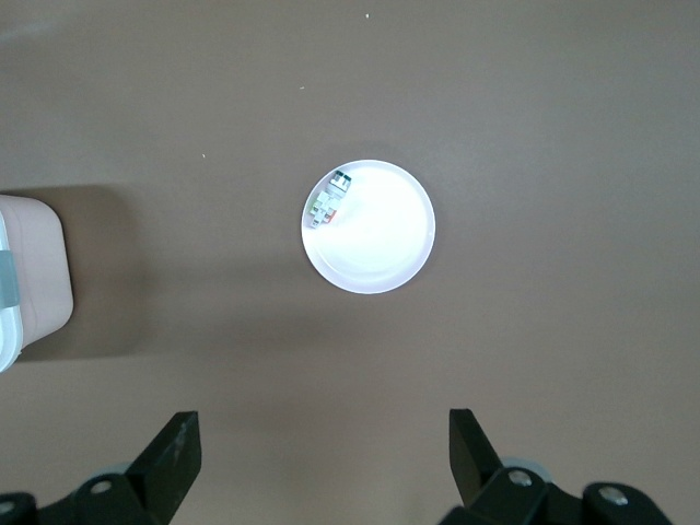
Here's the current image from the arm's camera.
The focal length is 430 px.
Operator: Operator question: how far should I jog the arm left/right and up/down to center on the plate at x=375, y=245? No need to be exact. Write numbers in words.
Robot: forty-eight millimetres to the right and thirty-five millimetres up
Operator: Along the tool's pointing axis, how far past the tip is the plate? No need to be exact. Write numbers in words.
Robot: four hundred forty-five millimetres
